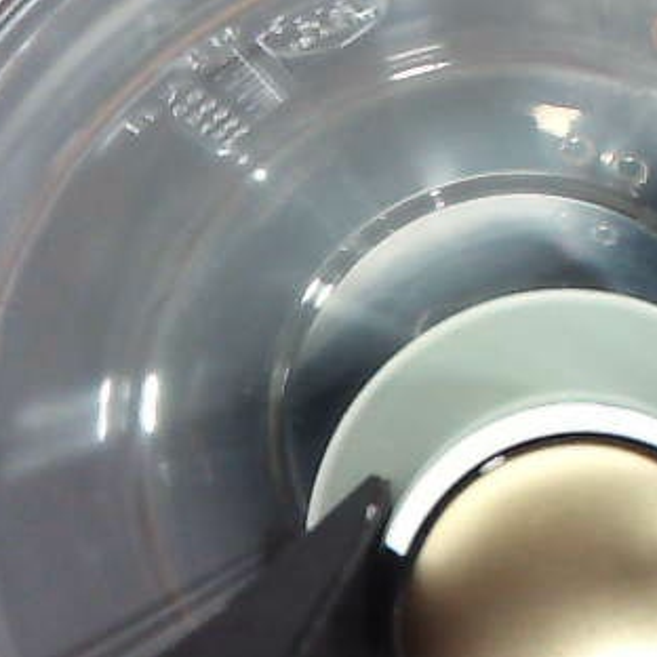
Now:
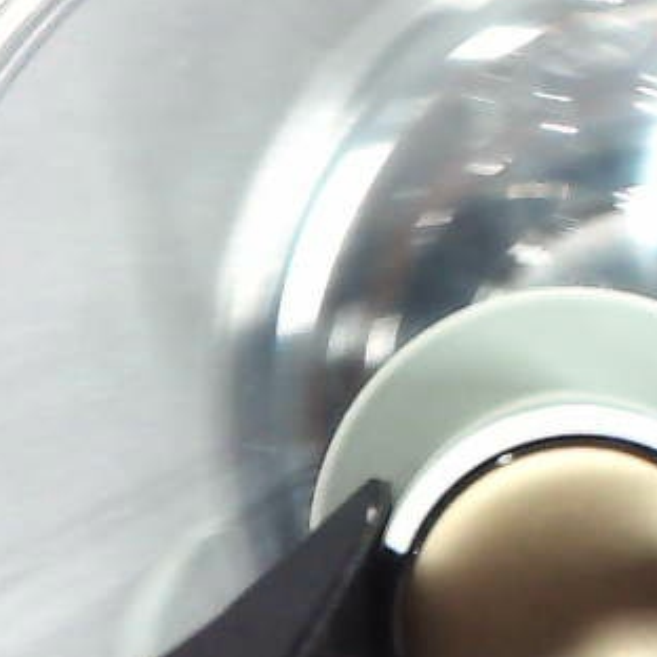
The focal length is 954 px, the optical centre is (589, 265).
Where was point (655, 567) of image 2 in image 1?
moved
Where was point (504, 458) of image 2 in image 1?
moved
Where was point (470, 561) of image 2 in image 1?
moved
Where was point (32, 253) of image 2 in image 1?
out of view
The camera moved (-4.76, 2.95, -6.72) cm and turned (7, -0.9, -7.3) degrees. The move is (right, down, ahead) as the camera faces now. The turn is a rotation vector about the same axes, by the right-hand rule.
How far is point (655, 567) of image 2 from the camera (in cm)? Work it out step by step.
Match in image 1: it moved, so can't triangulate
Depth ≈ 10.4 cm
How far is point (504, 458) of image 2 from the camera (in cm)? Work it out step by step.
Match in image 1: it moved, so can't triangulate
Depth ≈ 10.5 cm
